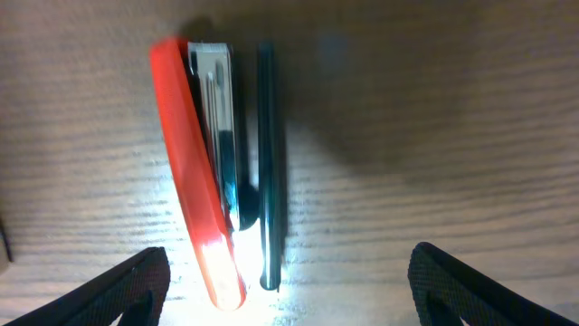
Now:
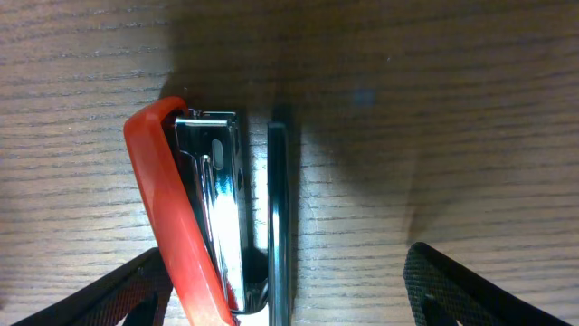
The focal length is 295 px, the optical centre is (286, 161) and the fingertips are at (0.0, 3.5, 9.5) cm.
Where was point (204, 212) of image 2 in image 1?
[207, 124]
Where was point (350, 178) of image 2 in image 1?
[328, 113]
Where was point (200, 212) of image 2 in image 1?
[204, 124]
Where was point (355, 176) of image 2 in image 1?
[332, 110]
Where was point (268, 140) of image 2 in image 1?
[257, 60]
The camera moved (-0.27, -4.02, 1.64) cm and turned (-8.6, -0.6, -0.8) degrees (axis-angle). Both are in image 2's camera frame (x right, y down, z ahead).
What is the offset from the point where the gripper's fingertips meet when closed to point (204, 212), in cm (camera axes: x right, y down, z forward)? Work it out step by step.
In image 1: (207, 124)
Lens distortion: small
Without the rotation = (207, 124) rotated by (8.6, 0.6, 0.8) degrees = (209, 77)
Shift in y = 77 - 212 = -135 px
Pixels from centre = 77 - 161 = -84 px
Depth = (focal length × move down - pixels from centre × move ahead) / shift = (295 × (-4.02) - (-84) × 1.64) / (-135) = (-1185.9 - (-137.76)) / (-135) = -1048.14 / (-135) = 7.8 cm
Right of the camera = (x - centre x) × depth / focal length = (204 - 286) × 7.8 / 295 = -2.2 cm
Down from the camera = (y - centre y) × depth / focal length = (212 - 161) × 7.8 / 295 = 1.3 cm
From the fingertips = (right, down, depth) - fingertips = (-2.2, 1.3, 7.8) - (0.0, 3.5, 9.5) = (-2.2, -2.2, -1.7) cm
Between the fingers? no
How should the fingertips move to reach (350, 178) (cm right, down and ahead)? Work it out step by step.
In image 1: (328, 113)
Lens distortion: small
Without the rotation = (328, 113) rotated by (8.6, 0.6, 0.8) degrees = (334, 67)
Shift in y = 67 - 178 = -111 px
Pixels from centre = 67 - 161 = -94 px
Depth = (focal length × move down - pixels from centre × move ahead) / shift = (295 × (-4.02) - (-94) × 1.64) / (-111) = (-1185.9 - (-154.16)) / (-111) = -1031.74 / (-111) = 9.3 cm
Right of the camera = (x - centre x) × depth / focal length = (350 - 286) × 9.3 / 295 = 2.0 cm
Down from the camera = (y - centre y) × depth / focal length = (178 - 161) × 9.3 / 295 = 0.5 cm
From the fingertips = (right, down, depth) - fingertips = (2.0, 0.5, 9.3) - (0.0, 3.5, 9.5) = (2.0, -3.0, -0.2) cm
Between the fingers? no
